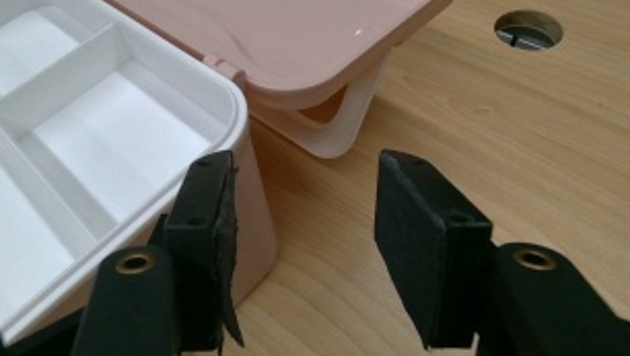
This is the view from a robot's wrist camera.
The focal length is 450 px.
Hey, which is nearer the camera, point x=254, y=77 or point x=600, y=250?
point x=254, y=77

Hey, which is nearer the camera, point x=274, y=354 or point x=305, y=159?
point x=274, y=354

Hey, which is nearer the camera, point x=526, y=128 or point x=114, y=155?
point x=114, y=155

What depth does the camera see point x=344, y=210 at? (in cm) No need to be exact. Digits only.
29

